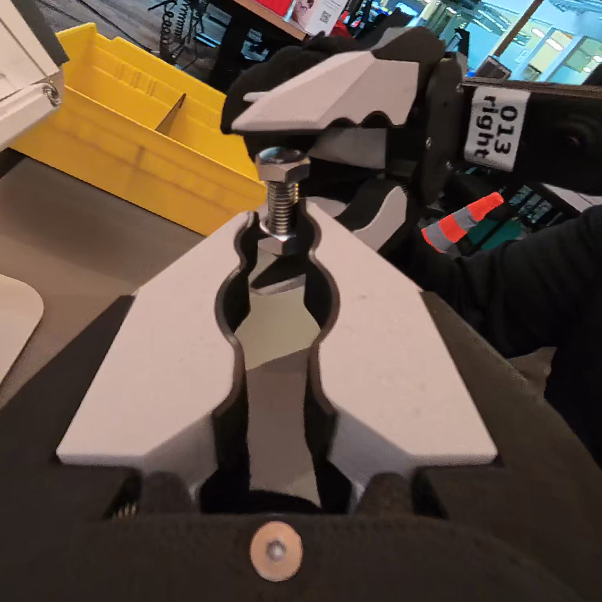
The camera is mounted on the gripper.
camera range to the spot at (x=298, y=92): 5 in.
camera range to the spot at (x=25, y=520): 2 in.
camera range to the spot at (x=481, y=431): 3 in.
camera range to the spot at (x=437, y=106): 8 in.
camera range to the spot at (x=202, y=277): 4 in.
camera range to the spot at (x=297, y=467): 15 in.
